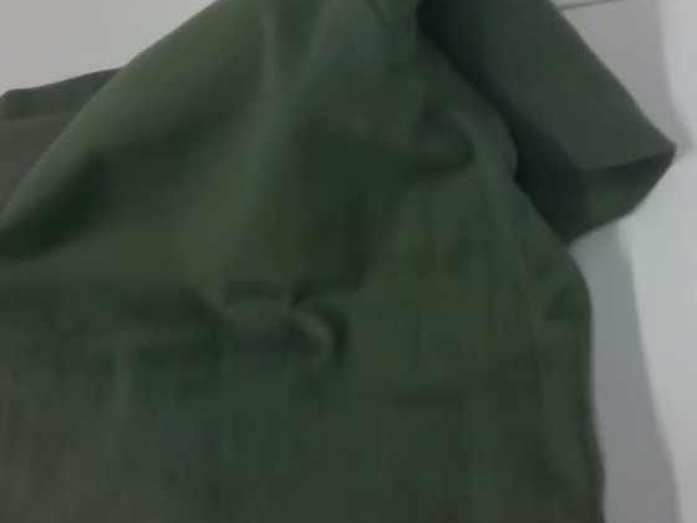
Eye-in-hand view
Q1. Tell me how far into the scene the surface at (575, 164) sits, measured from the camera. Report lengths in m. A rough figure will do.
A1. ~0.24 m.

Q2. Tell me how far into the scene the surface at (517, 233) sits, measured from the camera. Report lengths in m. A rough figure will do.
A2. ~0.22 m.

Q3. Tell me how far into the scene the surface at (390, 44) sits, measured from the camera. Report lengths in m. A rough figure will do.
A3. ~0.20 m.

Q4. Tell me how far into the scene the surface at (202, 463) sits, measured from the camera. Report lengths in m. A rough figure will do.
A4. ~0.25 m.

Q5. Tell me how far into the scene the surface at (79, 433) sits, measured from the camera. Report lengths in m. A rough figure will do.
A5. ~0.27 m.

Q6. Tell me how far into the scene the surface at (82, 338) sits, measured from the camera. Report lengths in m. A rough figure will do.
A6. ~0.29 m.

